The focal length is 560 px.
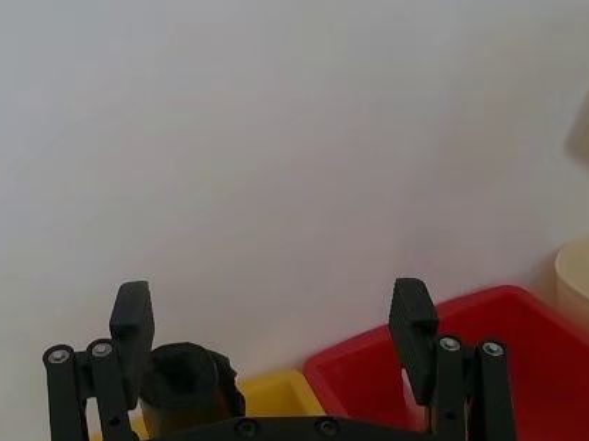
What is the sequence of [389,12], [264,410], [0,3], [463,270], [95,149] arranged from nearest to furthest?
[0,3] → [95,149] → [389,12] → [264,410] → [463,270]

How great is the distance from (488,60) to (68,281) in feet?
0.981

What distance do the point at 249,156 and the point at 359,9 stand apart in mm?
106

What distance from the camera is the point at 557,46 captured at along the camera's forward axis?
0.401 metres

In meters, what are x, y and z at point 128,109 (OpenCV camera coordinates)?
(-0.088, -0.058, 0.292)

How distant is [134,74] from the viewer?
0.289 m

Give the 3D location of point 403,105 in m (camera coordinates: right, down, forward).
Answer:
(0.068, -0.072, 0.363)

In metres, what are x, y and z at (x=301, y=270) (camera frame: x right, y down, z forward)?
(0.004, 0.033, 0.367)

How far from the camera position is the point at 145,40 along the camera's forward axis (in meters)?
0.287

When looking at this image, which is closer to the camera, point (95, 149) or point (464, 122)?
point (95, 149)

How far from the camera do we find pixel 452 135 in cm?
38.6

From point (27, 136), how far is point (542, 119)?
0.344m

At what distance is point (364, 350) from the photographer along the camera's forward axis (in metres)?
0.400

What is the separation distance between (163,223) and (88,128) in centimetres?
6.7

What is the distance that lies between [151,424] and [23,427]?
131mm

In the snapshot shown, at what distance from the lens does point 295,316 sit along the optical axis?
37.7 centimetres

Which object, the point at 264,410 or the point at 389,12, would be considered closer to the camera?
the point at 389,12

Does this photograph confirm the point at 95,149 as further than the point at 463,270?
No

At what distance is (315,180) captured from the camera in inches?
13.87

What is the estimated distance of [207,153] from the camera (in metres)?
0.317

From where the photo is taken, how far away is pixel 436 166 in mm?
389

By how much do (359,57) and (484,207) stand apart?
0.506ft

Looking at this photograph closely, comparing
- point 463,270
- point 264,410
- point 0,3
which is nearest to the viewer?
point 0,3
